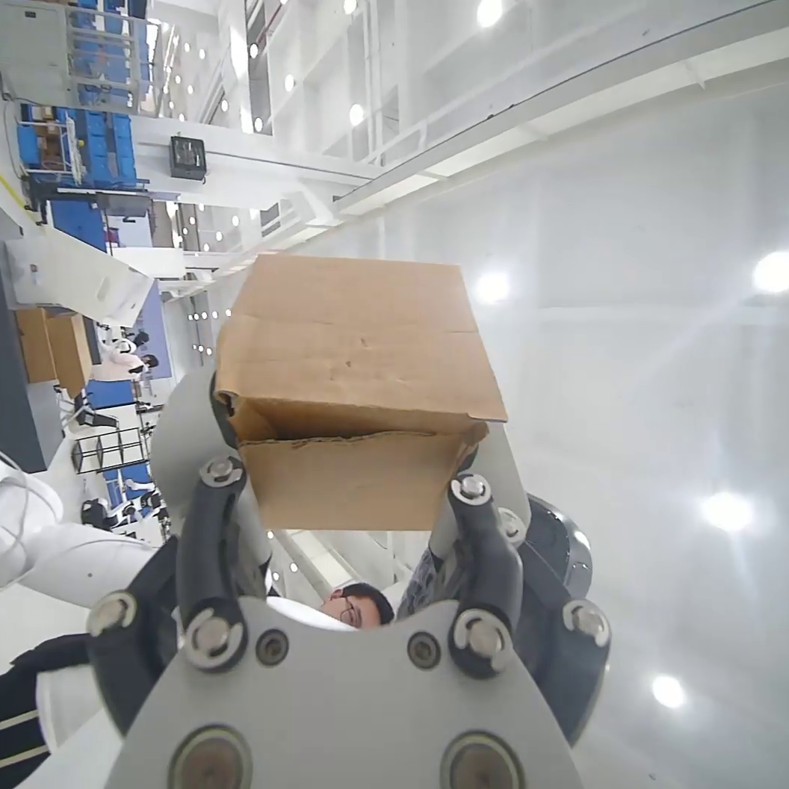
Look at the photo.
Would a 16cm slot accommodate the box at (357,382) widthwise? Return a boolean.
True
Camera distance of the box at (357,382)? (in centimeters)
10.1cm
